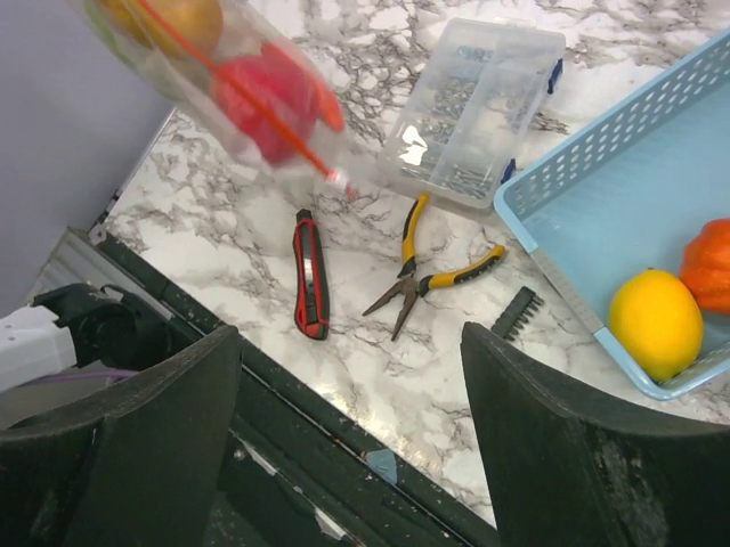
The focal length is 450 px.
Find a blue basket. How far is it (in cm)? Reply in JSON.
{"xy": [609, 207], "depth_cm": 43.2}
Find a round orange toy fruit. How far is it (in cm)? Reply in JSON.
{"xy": [705, 267], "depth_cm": 34.2}
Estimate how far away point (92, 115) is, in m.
0.658
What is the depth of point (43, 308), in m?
0.452
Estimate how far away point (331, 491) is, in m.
0.456
